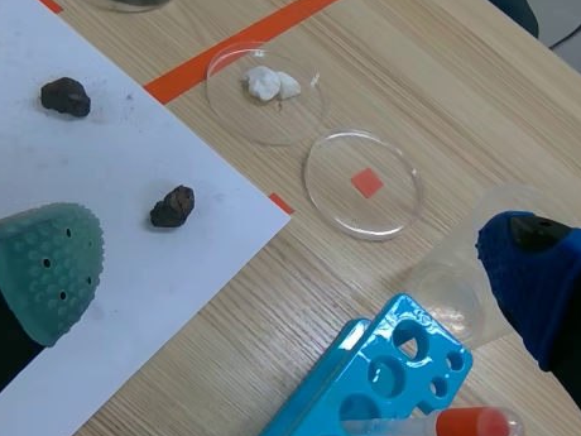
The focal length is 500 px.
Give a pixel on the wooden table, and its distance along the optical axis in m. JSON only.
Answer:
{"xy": [241, 326], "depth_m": 0.286}

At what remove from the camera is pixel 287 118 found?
369 mm

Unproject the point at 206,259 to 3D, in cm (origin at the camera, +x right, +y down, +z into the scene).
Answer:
(-4.9, 2.5, 30.0)

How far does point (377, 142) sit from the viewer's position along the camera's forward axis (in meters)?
0.383

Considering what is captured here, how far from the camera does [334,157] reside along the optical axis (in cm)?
36.2

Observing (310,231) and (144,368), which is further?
(310,231)

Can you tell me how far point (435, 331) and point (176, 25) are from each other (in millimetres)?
294

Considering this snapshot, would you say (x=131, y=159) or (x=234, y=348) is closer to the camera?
(x=234, y=348)

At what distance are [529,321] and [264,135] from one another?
280 millimetres

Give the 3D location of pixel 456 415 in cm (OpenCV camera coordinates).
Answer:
(5.0, 5.9, 14.3)

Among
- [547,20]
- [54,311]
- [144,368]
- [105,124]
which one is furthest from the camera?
[547,20]

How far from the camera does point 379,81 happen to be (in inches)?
16.43

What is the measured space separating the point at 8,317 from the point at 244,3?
1.250 feet

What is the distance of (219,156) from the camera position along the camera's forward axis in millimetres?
336

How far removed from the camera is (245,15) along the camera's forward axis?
0.409 metres

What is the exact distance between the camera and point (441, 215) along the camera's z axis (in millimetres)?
367

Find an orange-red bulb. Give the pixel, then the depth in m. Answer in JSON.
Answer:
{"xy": [449, 430], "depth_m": 0.143}

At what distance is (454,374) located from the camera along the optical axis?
0.227m

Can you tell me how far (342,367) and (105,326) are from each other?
130 millimetres
